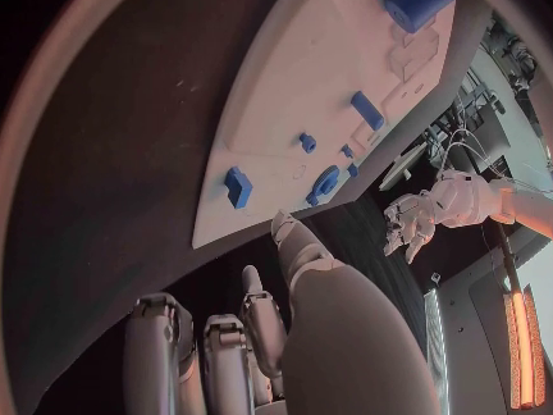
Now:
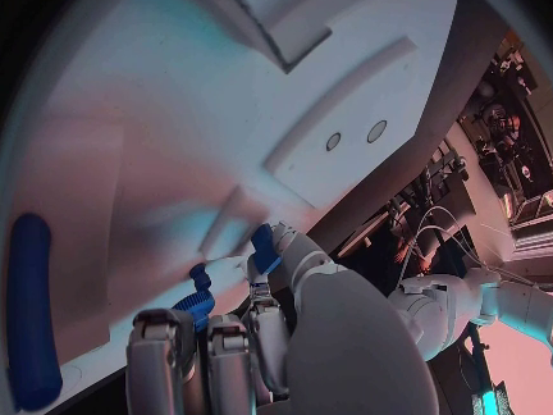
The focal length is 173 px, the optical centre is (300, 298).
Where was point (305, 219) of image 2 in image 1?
[383, 132]
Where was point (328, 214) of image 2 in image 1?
[390, 133]
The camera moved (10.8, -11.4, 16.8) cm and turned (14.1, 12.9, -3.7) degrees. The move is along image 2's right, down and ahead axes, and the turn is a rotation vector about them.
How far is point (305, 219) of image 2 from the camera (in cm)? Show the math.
Same point in image 1: (383, 132)
Lens distortion: too large to triangulate
Estimated depth ≈ 19.1 cm
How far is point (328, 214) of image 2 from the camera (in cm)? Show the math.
Same point in image 1: (390, 133)
Lens distortion: too large to triangulate
Estimated depth ≈ 25.2 cm
